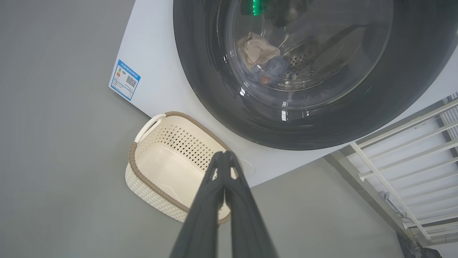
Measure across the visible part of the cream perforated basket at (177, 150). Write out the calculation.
Physical span ≈ 22.8 cm
Opposite edges: (145, 201), (196, 121)
Span in the image = √((196 - 145)² + (201 - 121)²) = 95 px
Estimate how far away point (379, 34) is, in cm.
27.5
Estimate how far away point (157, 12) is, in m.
0.341
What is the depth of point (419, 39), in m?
0.251
